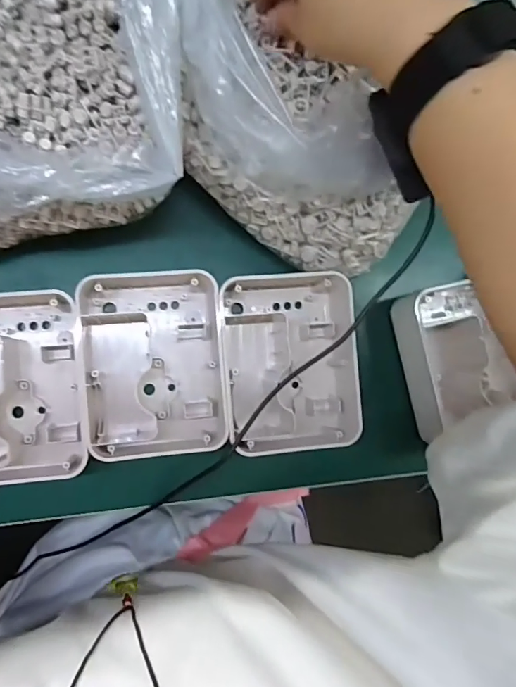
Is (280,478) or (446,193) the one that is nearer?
(446,193)

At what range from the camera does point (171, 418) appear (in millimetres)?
333

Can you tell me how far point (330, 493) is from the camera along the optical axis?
1.749 ft

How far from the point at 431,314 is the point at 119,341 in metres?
0.259

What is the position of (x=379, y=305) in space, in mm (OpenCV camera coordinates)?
(98, -31, 387)

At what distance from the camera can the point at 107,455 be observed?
0.298m

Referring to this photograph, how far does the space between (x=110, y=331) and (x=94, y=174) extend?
0.117m

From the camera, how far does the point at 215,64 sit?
26.1cm

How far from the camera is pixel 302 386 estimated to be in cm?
37.0

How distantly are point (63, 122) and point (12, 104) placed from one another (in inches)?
1.19

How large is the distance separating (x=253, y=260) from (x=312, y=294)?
5.4 cm

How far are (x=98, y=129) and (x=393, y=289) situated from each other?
0.832ft

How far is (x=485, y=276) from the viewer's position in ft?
0.810

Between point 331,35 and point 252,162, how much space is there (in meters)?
0.076

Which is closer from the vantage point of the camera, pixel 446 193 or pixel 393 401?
pixel 446 193

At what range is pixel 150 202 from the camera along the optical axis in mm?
304

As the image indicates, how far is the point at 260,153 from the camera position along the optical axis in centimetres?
27.3

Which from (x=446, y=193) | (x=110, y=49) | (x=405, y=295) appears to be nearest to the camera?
(x=446, y=193)

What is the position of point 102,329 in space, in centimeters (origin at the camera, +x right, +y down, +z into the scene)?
(-11.6, -1.0, 32.1)

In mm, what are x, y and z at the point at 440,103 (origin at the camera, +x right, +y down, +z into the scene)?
(85, -113, 229)

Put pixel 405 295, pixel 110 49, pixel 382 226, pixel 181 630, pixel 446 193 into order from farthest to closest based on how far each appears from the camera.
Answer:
pixel 405 295, pixel 382 226, pixel 110 49, pixel 446 193, pixel 181 630

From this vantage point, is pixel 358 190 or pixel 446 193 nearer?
pixel 446 193

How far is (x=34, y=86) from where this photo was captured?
256 mm
